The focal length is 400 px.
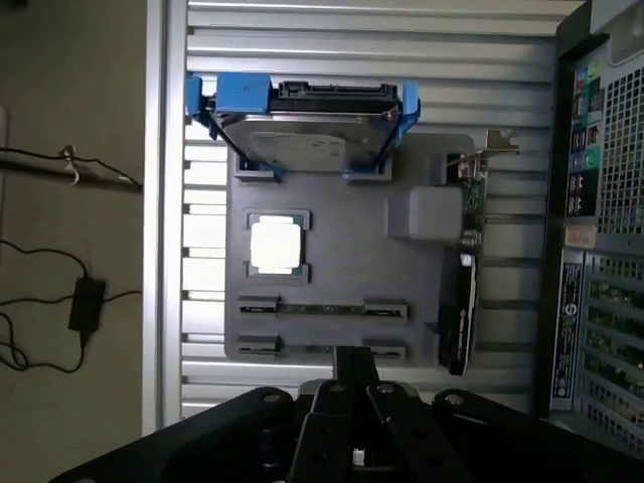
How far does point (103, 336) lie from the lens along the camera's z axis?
124.2 cm

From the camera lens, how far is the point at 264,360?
364mm

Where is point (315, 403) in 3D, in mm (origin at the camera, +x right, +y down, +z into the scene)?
(-1, 40, 102)

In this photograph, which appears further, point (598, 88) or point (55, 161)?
point (55, 161)

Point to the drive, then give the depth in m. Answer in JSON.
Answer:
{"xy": [301, 131], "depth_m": 0.223}

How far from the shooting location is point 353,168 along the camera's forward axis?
0.327m

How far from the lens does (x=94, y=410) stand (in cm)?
125.9

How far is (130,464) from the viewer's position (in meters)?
0.075

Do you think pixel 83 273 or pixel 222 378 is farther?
pixel 83 273

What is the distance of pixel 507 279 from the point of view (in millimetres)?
359

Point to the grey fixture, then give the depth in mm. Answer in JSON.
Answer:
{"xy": [342, 267], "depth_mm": 351}

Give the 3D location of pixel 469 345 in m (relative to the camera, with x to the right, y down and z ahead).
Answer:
(0.105, 0.071, 0.281)

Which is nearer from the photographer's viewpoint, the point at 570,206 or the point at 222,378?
the point at 570,206

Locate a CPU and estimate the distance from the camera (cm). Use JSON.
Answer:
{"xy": [275, 245], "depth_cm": 33.9}

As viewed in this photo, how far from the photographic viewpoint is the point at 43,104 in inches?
48.24

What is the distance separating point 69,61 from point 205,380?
1287 millimetres

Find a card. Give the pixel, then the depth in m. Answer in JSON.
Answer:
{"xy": [466, 263], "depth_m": 0.280}

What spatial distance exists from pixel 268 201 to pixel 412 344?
0.592 ft

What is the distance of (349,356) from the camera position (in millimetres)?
144

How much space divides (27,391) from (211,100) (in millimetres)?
1493

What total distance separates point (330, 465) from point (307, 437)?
0.010 metres
